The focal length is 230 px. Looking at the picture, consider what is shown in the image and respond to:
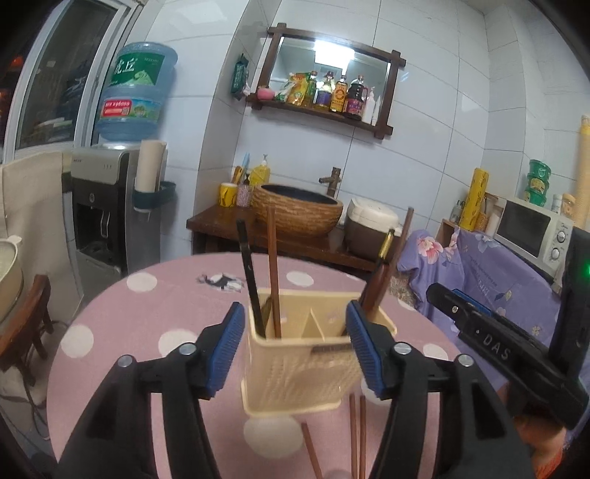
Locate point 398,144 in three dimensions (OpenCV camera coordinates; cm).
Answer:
(56.6, -56.0, 105.6)

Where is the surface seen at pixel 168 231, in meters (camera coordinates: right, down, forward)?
(-0.551, -0.068, 0.872)

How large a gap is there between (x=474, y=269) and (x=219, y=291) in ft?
3.516

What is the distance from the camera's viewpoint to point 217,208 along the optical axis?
3.254ft

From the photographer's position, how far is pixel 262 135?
1082 millimetres

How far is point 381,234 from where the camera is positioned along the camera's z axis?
2.402 ft

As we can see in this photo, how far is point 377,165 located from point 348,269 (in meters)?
0.639

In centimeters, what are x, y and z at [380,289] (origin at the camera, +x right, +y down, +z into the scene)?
(9.3, 4.6, 23.1)

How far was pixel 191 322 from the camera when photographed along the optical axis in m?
0.342

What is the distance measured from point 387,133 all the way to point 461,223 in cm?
64.1

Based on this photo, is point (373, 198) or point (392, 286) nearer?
point (392, 286)

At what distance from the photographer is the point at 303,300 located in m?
0.236

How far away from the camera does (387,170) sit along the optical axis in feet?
3.657

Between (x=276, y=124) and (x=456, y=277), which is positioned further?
(x=276, y=124)

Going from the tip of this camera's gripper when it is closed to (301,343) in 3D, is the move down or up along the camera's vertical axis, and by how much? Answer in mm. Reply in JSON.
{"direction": "down", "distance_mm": 41}

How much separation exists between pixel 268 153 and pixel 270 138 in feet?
0.273

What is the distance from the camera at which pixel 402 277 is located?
0.810m

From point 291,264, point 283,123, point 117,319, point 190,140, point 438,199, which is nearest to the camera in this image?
point 117,319

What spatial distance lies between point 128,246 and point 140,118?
458mm

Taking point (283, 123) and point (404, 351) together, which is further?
point (283, 123)

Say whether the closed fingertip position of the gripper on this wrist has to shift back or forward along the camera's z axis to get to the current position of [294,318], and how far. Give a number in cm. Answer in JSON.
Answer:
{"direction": "forward", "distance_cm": 10.9}

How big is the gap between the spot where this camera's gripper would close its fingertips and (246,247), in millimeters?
65

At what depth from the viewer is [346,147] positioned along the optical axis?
3.564ft

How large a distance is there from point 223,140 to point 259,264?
66.8 cm

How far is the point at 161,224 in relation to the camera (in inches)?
33.97

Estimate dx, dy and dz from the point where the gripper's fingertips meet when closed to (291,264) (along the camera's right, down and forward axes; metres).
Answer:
(-0.012, 0.014, 0.511)

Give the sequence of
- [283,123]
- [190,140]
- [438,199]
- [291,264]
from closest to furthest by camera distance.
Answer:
[291,264] < [190,140] < [283,123] < [438,199]
